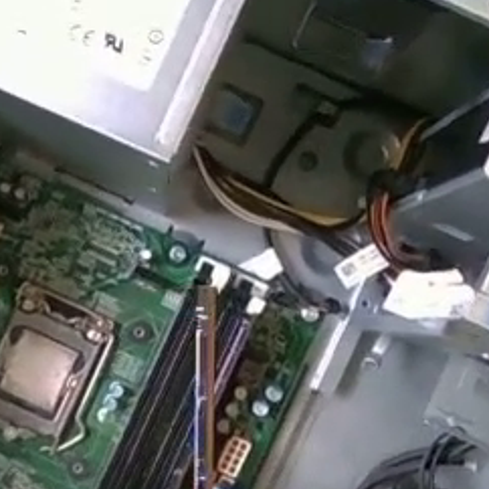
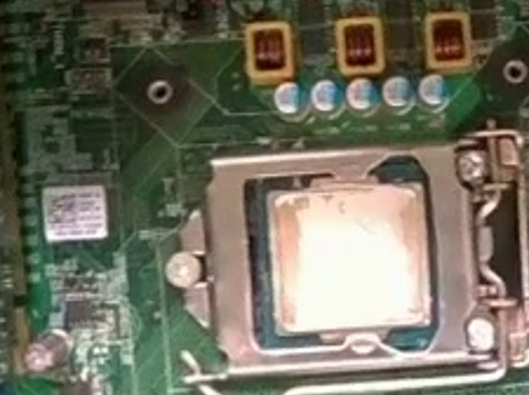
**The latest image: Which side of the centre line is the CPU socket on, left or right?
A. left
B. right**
B.

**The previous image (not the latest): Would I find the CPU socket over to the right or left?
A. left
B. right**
A.

